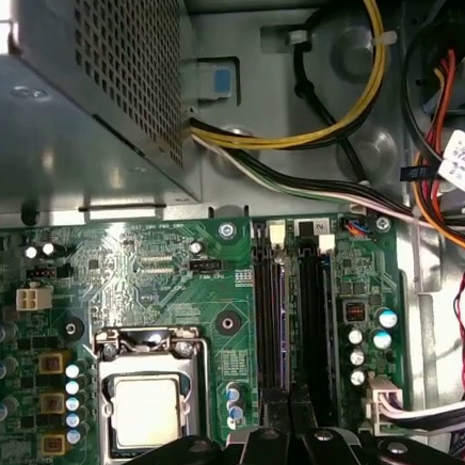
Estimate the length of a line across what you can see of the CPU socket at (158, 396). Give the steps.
Physical span ~ 4.9 cm
Edge pixels: (99, 400), (207, 394)
Span in the image = sqrt((207 - 99)**2 + (400 - 394)**2) = 108 px
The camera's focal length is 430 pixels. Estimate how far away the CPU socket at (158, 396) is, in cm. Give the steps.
Depth = focal length * physical span / span in the image = 430 * 4.9 / 108 = 19.5 cm
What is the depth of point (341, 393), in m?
0.185
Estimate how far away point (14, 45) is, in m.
0.061
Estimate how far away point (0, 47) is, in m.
0.061
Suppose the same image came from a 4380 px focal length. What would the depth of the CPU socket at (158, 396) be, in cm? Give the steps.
Depth = focal length * physical span / span in the image = 4380 * 4.9 / 108 = 198.7 cm
